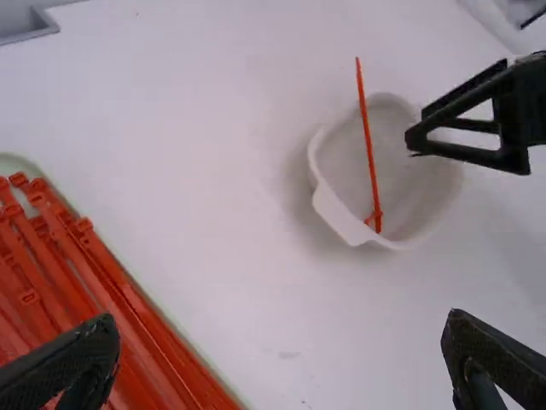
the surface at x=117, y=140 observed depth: 28 cm.
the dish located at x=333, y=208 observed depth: 28 cm.
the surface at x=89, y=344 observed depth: 8 cm.
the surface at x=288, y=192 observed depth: 32 cm.
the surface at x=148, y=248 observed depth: 25 cm.
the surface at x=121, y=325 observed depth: 22 cm.
